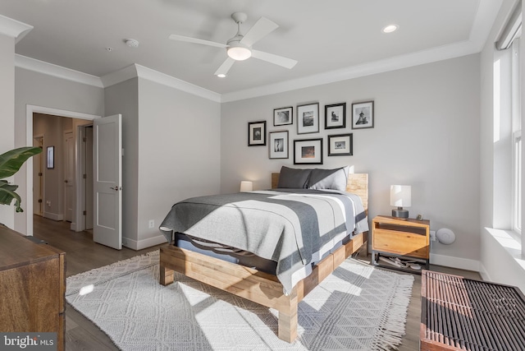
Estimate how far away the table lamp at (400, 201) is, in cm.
316.0
